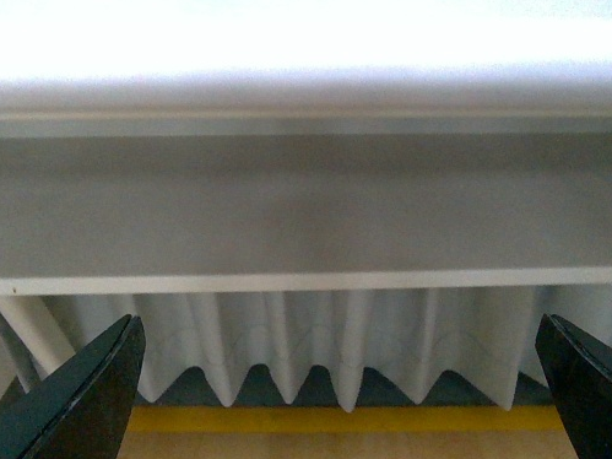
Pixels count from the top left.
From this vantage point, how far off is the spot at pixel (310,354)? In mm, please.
Looks like 833 mm.
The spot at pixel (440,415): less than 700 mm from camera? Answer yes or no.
No
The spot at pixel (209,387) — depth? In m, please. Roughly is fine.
0.90 m or so.
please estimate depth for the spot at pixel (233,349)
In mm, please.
812 mm from the camera.
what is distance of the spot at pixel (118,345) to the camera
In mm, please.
Somewhere near 87 mm.
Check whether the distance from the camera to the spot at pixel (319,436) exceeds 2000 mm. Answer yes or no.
No
